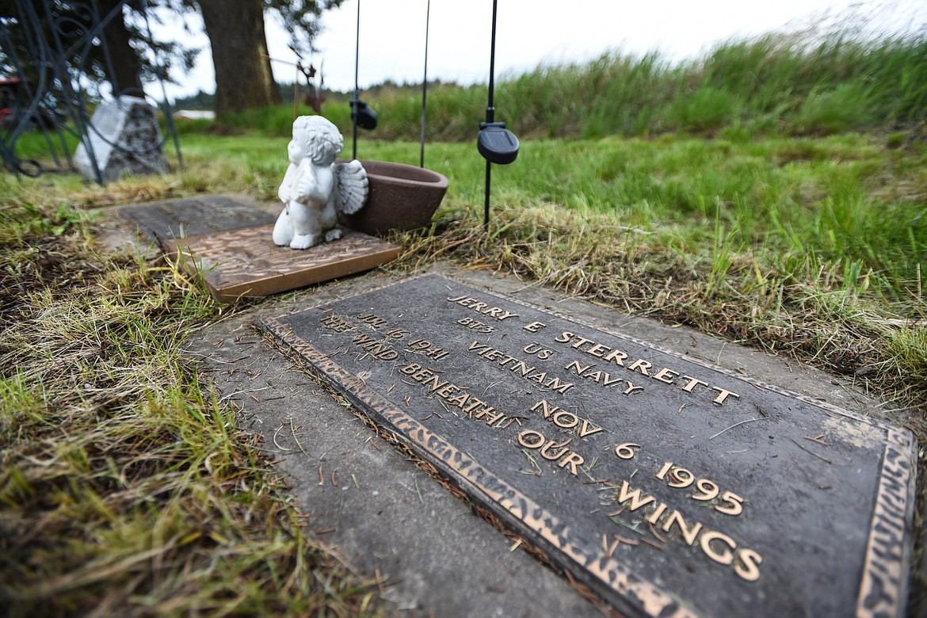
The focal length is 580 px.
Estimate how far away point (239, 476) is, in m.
0.543
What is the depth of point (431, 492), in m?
0.534
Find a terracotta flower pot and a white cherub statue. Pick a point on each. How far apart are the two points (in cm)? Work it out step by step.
Terracotta flower pot: at (398, 198), depth ~ 100.2 cm
White cherub statue: at (317, 185), depth ~ 92.4 cm
Difference in the image plane ~ 12.0 cm
Depth difference = 100.2 - 92.4 = 7.8 cm
Straight-line distance = sqrt(difference in the image plane**2 + depth difference**2) = sqrt(12.0**2 + 7.8**2) = 14.3 cm
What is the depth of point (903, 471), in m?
0.524
